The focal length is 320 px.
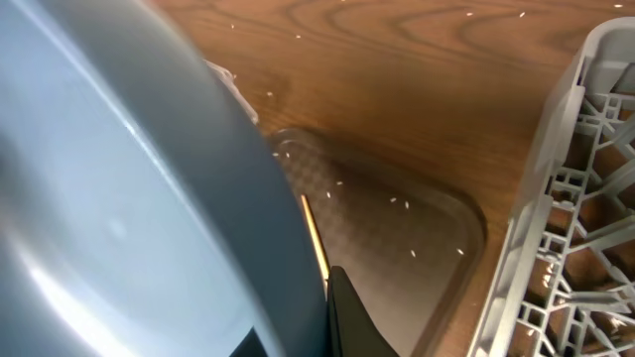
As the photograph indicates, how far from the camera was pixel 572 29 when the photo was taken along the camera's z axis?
36.6cm

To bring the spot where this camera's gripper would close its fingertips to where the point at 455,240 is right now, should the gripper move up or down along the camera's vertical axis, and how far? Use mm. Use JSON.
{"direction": "down", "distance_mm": 31}

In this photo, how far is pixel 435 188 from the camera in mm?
356

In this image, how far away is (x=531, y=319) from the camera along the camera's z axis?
28.0 cm

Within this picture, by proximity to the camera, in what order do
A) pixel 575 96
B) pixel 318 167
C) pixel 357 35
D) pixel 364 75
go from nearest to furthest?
pixel 575 96
pixel 318 167
pixel 364 75
pixel 357 35

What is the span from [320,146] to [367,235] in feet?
0.44

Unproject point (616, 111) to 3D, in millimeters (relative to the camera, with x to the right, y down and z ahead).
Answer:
(288, -62, 305)

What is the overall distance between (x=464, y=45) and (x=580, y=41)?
0.12 m

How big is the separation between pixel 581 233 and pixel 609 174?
6.6 centimetres

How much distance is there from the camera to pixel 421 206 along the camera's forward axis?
0.35 m

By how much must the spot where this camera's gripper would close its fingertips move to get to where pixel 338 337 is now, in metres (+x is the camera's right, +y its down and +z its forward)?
(0.005, -0.003, -0.031)

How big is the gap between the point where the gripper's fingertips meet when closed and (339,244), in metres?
0.28

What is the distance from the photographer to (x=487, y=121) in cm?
36.5

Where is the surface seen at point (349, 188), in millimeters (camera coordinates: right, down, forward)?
(43, 15, 391)

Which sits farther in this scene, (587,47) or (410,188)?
(410,188)

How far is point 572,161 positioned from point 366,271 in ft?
0.76

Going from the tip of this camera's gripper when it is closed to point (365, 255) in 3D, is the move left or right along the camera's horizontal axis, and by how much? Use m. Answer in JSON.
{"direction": "right", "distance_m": 0.057}

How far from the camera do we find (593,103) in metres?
0.32

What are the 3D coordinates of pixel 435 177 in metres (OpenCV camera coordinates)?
(0.136, 0.000, 0.362)

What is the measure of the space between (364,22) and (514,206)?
0.33 meters

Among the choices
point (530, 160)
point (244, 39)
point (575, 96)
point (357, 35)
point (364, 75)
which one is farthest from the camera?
point (244, 39)

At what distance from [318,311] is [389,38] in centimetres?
45.5

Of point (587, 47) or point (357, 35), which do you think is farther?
point (357, 35)

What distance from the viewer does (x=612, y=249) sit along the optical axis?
282 millimetres

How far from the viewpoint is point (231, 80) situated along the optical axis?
535 millimetres

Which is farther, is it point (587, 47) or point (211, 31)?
point (211, 31)

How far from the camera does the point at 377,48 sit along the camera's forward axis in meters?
0.46
